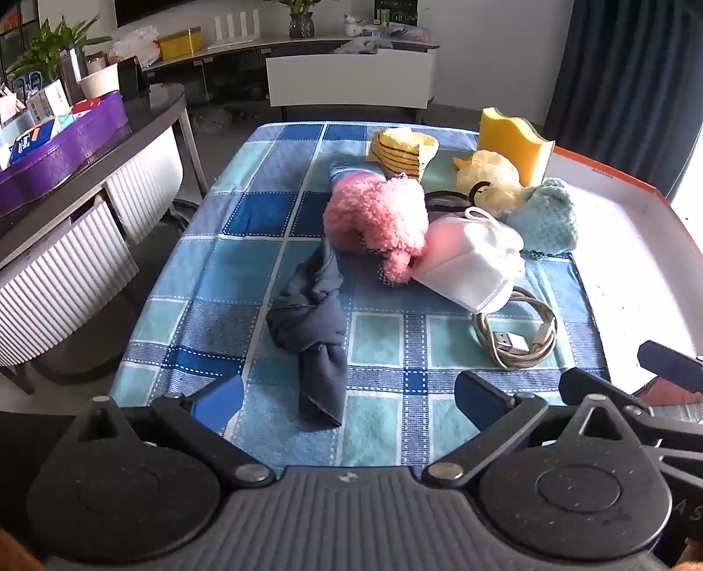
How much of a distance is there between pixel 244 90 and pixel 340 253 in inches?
52.30

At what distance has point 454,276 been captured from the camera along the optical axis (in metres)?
0.204

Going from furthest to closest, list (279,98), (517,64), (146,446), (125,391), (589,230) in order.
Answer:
(517,64), (279,98), (589,230), (125,391), (146,446)

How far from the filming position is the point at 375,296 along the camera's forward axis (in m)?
0.234

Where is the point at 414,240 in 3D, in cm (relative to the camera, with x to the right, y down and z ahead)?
(4.4, -4.0, 21.5)

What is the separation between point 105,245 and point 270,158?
0.274 meters

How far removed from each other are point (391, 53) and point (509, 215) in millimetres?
1019

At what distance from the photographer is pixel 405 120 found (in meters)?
1.364

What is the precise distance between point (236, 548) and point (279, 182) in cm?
34.2

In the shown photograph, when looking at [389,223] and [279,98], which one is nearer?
[389,223]

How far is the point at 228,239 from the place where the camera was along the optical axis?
27.3cm

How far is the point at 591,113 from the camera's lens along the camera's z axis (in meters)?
0.965

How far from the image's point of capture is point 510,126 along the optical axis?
0.317m

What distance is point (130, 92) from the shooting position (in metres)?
0.505

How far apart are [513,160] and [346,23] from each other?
3.766 ft

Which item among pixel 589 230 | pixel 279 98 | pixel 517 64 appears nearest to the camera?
pixel 589 230

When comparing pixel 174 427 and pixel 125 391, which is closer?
pixel 174 427

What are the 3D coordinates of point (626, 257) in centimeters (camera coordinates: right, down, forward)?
(31.4, -4.8, 27.0)

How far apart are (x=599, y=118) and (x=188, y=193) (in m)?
1.621

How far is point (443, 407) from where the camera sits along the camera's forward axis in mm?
182

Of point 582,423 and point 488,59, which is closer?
point 582,423

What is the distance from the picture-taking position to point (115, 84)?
1.374 feet

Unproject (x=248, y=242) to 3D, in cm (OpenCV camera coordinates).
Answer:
(-8.7, -5.0, 27.1)
